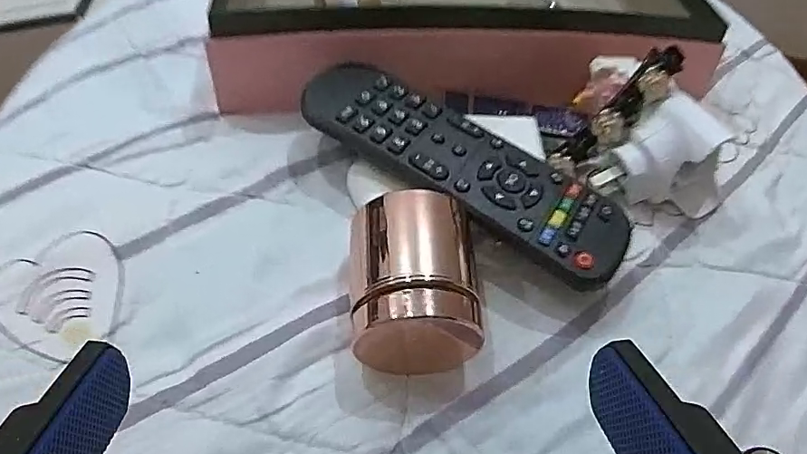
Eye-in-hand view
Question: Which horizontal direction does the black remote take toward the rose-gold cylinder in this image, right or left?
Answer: left

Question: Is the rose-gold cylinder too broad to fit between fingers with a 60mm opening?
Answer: no

